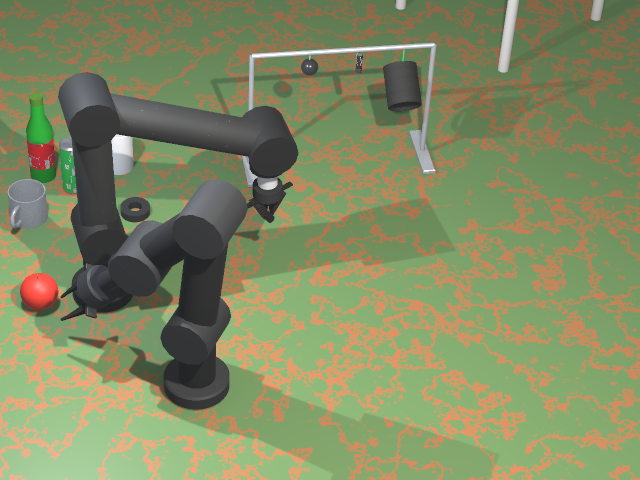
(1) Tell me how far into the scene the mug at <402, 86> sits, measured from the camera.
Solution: 362 cm
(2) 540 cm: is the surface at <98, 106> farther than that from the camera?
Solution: no
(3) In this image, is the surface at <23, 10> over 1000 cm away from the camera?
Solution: no
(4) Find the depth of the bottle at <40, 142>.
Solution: 360 cm
